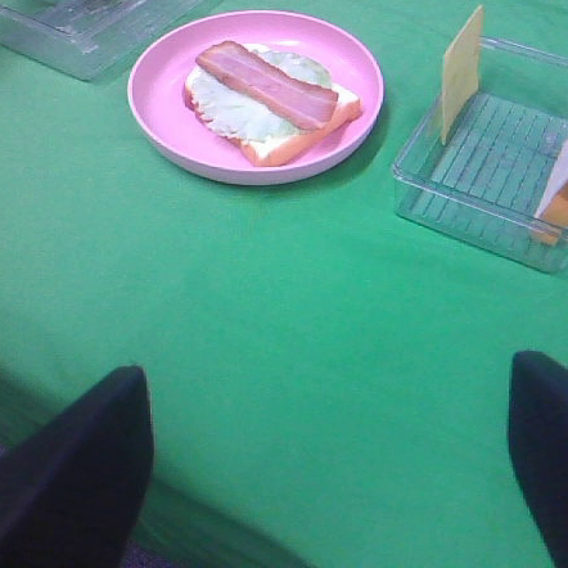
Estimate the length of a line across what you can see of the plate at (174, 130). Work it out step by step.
Actual size ≈ 20.1 cm
Opposite edges: (129, 97), (382, 97)
Size in pixels = 382 - 129 = 253 px
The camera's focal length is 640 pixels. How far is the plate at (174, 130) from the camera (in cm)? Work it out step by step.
Depth = focal length · actual size / size in pixels = 640 · 20.1 / 253 = 50.8 cm
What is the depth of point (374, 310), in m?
0.416
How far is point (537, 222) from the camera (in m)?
0.428
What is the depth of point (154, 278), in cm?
42.7
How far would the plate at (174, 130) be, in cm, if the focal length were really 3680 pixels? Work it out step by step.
Depth = focal length · actual size / size in pixels = 3680 · 20.1 / 253 = 292.4 cm
